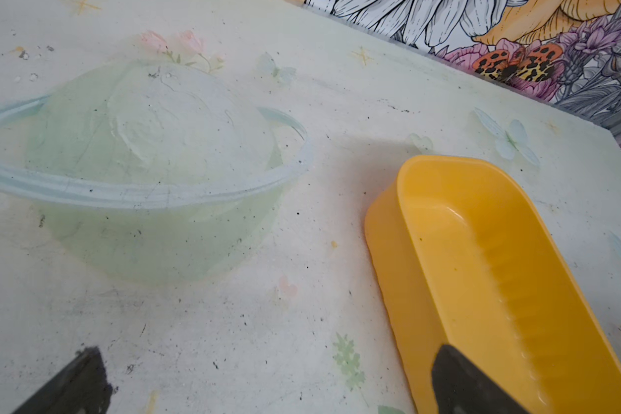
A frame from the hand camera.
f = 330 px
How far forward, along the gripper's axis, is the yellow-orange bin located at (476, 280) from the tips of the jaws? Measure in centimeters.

19.3 centimeters

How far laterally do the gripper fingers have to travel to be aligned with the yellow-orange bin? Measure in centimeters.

20.8 centimeters to the right

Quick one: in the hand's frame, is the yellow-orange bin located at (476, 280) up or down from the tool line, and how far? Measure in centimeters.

14.8 centimeters down

